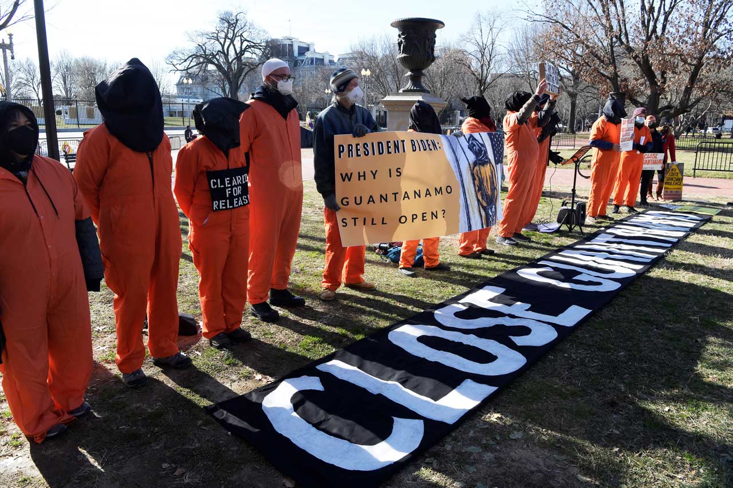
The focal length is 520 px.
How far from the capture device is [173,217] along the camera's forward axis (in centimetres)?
361

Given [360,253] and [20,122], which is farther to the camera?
[360,253]

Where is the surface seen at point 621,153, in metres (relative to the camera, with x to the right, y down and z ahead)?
(5.04, -1.79, 10.25)

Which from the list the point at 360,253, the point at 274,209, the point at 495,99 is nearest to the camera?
the point at 274,209

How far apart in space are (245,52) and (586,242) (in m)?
57.3

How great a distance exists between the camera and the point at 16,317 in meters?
2.80

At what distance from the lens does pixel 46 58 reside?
5.62 metres

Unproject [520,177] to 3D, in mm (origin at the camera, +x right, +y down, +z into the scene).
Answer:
(2194, -956, 7406)

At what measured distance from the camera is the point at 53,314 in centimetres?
300

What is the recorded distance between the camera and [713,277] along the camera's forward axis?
631 centimetres

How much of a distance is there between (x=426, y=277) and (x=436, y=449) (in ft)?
10.9

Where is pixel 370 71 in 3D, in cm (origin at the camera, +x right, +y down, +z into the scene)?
(37, -1486, 4459)

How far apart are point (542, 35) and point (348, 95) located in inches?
836

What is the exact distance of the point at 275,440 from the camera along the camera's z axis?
301 cm

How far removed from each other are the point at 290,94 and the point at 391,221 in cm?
161

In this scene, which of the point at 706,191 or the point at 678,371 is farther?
the point at 706,191

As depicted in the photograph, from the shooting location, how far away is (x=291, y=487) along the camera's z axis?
2.68 m

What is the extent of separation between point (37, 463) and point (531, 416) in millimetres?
2907

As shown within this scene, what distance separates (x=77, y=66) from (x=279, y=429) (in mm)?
80511

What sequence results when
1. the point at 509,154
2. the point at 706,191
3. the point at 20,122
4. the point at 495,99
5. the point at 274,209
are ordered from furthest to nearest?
the point at 495,99
the point at 706,191
the point at 509,154
the point at 274,209
the point at 20,122

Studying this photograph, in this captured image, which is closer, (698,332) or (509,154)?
(698,332)

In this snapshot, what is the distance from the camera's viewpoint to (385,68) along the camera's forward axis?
152ft

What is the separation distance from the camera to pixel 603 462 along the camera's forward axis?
2873 millimetres
